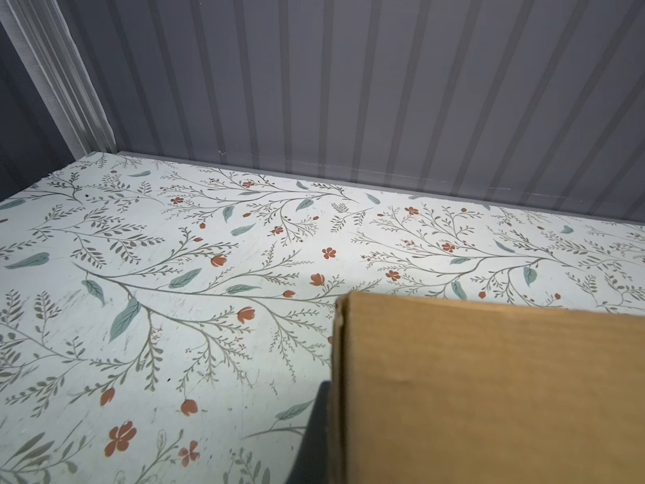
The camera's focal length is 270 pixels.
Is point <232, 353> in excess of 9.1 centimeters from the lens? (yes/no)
yes

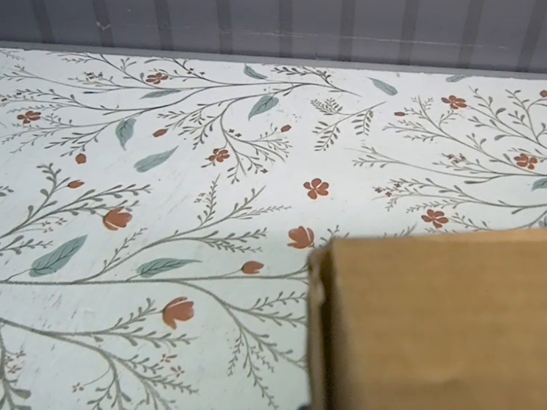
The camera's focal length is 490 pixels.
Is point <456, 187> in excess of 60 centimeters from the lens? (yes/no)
no

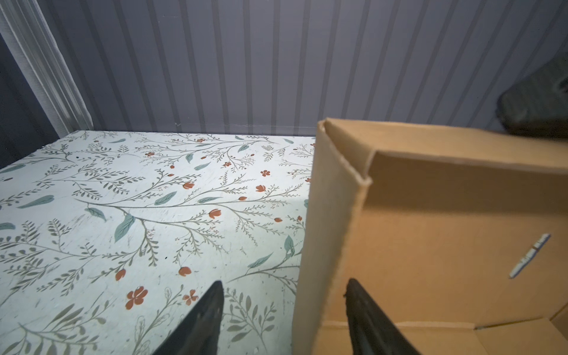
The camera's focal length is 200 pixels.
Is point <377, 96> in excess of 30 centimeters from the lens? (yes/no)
yes

